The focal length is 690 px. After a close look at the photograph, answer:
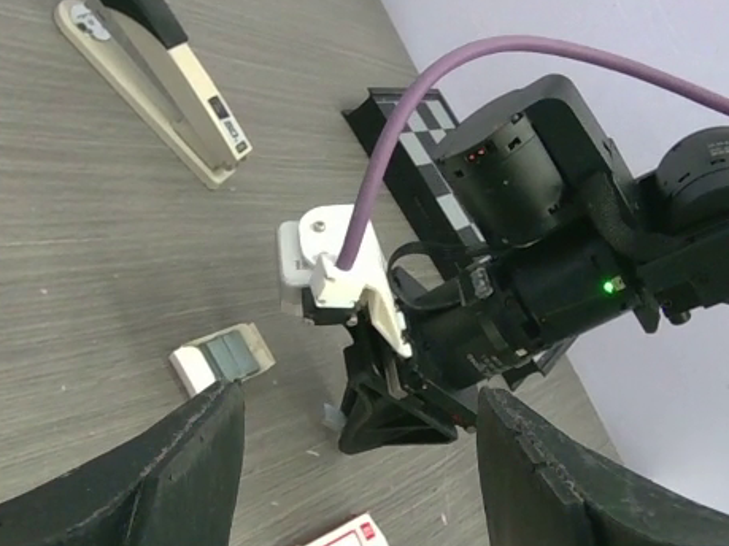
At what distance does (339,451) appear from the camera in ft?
1.449

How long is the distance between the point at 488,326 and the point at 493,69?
58.8 centimetres

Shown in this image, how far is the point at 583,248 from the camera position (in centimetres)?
32.1

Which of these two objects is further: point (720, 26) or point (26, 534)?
point (720, 26)

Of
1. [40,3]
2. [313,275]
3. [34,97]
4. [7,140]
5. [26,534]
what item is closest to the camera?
[26,534]

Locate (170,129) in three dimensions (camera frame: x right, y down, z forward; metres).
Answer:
(-0.130, -0.096, 0.469)

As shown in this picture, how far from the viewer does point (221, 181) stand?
0.493 meters

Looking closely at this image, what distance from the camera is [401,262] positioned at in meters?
0.614

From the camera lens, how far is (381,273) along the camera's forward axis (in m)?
0.321

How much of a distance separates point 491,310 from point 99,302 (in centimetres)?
20.7

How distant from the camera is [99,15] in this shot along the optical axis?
0.453 m

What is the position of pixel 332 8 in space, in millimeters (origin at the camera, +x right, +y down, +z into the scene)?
(-35, -293, 782)

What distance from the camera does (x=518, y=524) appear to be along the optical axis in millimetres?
102

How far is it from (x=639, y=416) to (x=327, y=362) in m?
0.465

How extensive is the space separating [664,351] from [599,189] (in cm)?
52.7

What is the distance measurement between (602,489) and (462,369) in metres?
0.271

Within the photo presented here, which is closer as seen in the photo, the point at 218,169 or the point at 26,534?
the point at 26,534

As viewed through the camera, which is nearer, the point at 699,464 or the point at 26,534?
the point at 26,534

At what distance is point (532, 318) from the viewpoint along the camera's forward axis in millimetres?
337

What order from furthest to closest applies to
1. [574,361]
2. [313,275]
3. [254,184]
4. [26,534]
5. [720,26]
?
1. [574,361]
2. [720,26]
3. [254,184]
4. [313,275]
5. [26,534]

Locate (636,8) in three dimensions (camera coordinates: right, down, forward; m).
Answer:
(0.295, -0.285, 0.756)

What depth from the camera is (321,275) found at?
0.964 ft

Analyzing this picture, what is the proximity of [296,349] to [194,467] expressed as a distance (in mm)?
358
